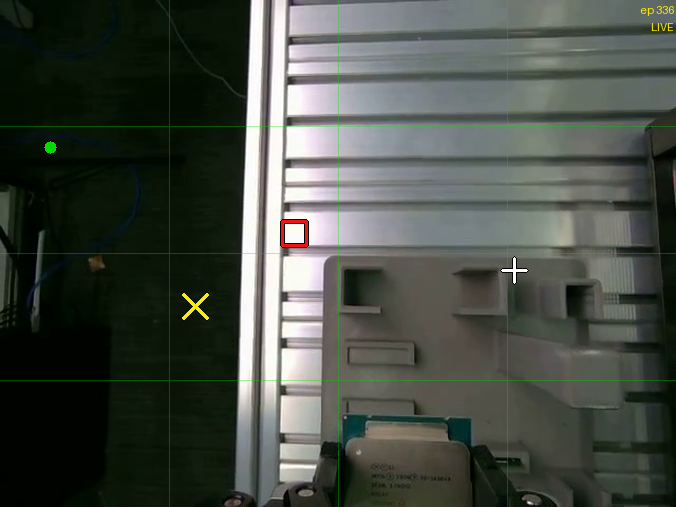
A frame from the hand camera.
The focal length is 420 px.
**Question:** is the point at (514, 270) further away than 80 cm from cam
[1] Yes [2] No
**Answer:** [2] No

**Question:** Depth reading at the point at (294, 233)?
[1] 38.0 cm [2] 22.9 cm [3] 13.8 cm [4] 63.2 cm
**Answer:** [1] 38.0 cm

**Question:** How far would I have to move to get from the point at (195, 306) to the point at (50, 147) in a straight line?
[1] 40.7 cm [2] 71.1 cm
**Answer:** [2] 71.1 cm

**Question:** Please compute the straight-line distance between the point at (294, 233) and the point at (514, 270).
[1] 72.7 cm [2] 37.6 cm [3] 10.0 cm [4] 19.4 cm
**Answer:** [4] 19.4 cm

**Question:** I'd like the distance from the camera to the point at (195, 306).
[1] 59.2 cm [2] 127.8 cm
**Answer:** [2] 127.8 cm

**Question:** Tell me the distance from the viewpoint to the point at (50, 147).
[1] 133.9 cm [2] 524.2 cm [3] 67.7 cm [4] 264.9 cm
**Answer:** [1] 133.9 cm

